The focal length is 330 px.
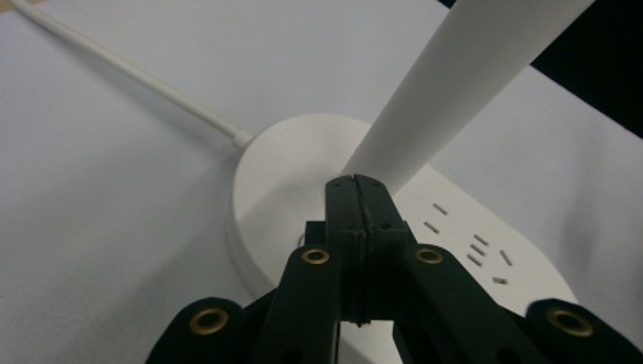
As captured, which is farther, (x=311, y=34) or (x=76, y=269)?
(x=311, y=34)

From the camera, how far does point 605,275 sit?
0.703 feet

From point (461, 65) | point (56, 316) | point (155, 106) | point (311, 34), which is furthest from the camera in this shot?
point (311, 34)

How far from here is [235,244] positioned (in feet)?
0.43

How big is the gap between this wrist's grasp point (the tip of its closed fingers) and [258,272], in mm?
42

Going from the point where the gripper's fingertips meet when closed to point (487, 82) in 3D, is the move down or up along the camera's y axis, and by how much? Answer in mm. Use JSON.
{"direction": "up", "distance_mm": 30}

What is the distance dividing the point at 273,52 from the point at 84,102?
4.58 inches

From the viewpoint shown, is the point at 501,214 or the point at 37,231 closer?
the point at 37,231

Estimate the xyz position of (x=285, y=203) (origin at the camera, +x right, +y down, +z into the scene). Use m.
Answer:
(-0.015, 0.009, 0.134)

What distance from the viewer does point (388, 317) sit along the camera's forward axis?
0.259 ft

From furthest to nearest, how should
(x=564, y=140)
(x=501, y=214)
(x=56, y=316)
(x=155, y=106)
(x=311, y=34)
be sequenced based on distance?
(x=564, y=140), (x=311, y=34), (x=501, y=214), (x=155, y=106), (x=56, y=316)

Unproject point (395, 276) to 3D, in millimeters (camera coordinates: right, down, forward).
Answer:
(17, 22, 75)

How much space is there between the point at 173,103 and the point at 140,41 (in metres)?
0.05

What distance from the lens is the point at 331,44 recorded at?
0.815ft

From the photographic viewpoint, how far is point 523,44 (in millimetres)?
67

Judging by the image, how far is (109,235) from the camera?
13.6cm

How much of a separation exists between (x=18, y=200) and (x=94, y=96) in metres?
0.06

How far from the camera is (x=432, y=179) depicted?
16.7 centimetres

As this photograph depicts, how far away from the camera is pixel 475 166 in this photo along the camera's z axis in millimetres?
230

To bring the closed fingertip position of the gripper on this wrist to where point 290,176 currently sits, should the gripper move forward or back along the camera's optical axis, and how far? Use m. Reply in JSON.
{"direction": "forward", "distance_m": 0.028}

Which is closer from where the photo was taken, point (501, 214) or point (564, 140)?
point (501, 214)

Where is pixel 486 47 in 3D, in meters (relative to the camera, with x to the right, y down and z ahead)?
(0.035, -0.028, 0.069)

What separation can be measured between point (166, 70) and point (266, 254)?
0.436 feet

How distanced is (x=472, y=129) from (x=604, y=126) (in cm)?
17.4

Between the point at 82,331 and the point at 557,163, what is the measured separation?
0.32 m

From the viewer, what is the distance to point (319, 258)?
7.1 cm

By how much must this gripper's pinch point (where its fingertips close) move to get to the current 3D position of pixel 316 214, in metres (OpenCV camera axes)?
(-0.012, 0.006, 0.022)
